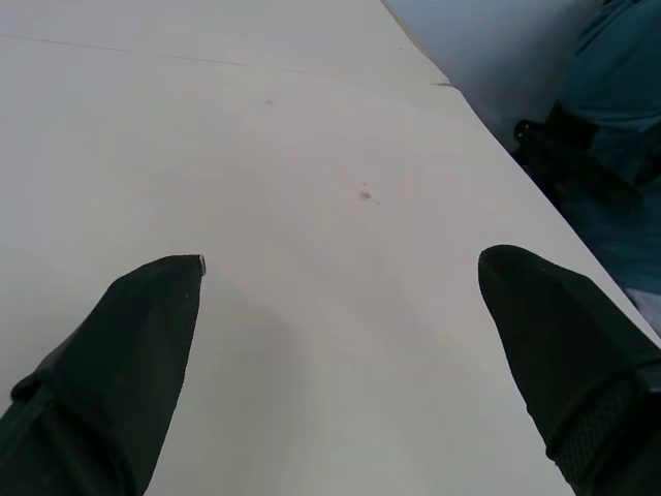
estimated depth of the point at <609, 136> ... 83.9 centimeters
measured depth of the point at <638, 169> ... 82.0 centimeters
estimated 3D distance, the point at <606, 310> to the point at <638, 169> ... 97.3 centimeters
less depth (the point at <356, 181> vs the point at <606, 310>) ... the point at <606, 310>
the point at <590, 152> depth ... 85.6 centimeters
